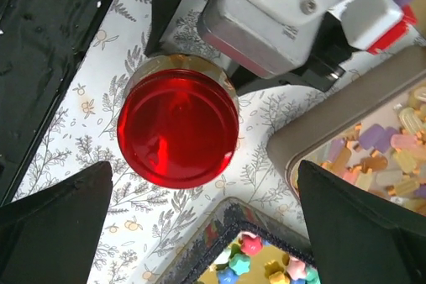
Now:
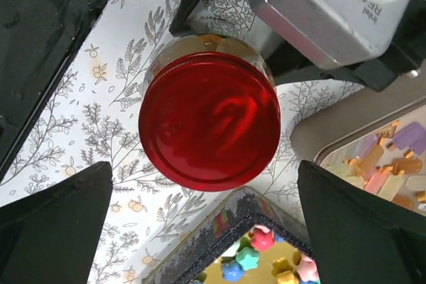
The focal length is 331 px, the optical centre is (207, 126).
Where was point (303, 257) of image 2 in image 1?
[291, 257]
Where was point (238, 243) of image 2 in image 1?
[228, 250]
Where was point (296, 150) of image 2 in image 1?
[272, 160]
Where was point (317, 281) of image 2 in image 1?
[306, 278]
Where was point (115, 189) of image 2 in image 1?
[111, 211]
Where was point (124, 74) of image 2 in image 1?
[110, 107]
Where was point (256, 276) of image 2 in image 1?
[250, 280]
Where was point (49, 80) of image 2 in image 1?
[42, 118]
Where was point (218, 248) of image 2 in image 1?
[210, 256]
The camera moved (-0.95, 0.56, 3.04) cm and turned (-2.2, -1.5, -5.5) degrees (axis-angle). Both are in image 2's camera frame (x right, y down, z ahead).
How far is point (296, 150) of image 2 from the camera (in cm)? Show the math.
In image 1: (272, 160)
Lens distortion: small
Without the rotation = (272, 160) rotated by (2.2, 1.5, 5.5) degrees = (278, 154)
Parallax in x = 278 - 296 = -18 px
Pixels from centre = 278 - 207 = 71 px
Depth = (focal length * move right - pixels from centre * move ahead) / parallax = (331 * (-0.95) - 71 * 3.04) / (-18) = (-314.45 - 215.84) / (-18) = -530.29 / (-18) = 29.5 cm
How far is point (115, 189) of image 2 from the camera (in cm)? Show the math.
In image 1: (111, 211)
Lens distortion: small
Without the rotation = (111, 211) rotated by (2.2, 1.5, 5.5) degrees = (114, 188)
Parallax in x = 114 - 115 = -1 px, too small to triangulate
Depth by eye ≈ 30.3 cm
